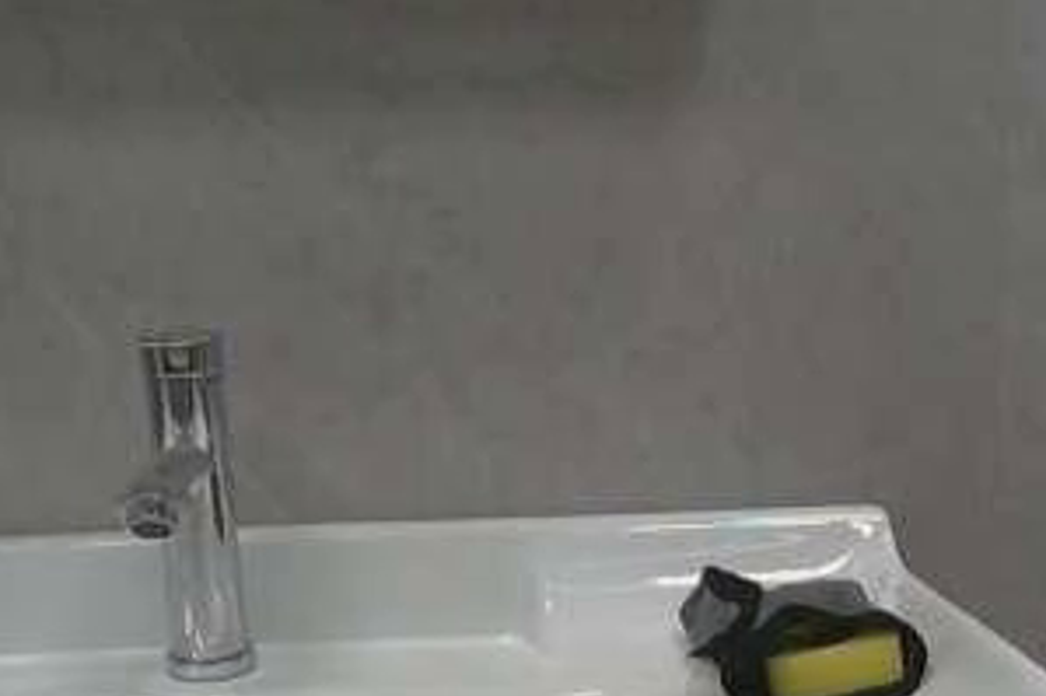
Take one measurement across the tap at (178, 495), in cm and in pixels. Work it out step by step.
Actual size ~ 19.1 cm
Endpoints: (162, 335), (197, 679)
Size in the image = sqrt((197 - 162)**2 + (679 - 335)**2) = 346 px
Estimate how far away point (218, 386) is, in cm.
72.5
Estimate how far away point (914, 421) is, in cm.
85.5
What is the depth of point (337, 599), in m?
0.811
